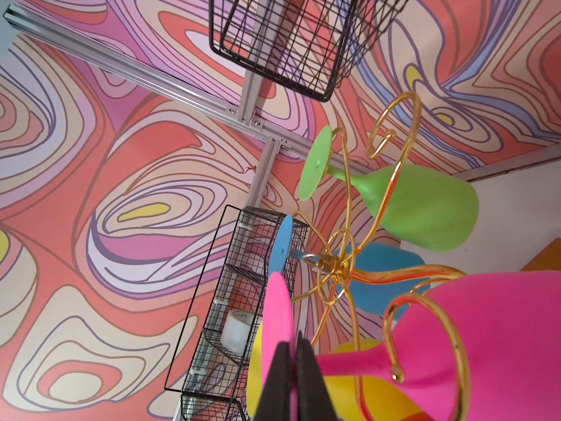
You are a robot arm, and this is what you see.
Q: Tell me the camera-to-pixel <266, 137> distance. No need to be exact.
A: 64cm
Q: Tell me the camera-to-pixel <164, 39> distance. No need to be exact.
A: 50cm
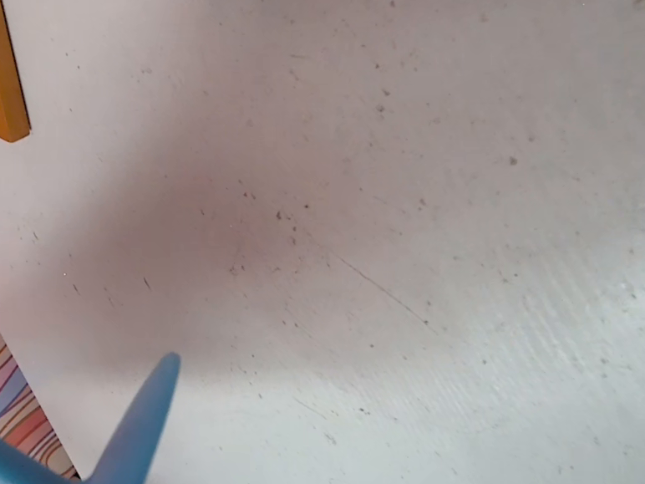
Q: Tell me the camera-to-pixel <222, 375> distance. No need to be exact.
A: 38cm
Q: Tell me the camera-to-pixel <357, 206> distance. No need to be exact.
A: 25cm
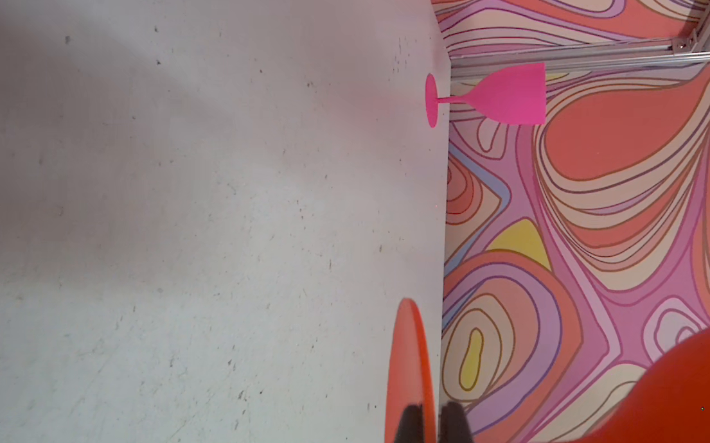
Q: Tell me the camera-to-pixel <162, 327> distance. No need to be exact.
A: 20cm
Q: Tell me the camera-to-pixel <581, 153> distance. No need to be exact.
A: 72cm
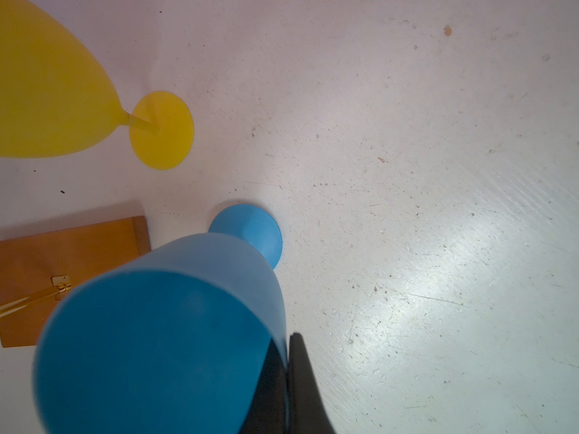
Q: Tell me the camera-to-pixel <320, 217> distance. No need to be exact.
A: 24cm
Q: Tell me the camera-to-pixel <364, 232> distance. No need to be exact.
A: 23cm
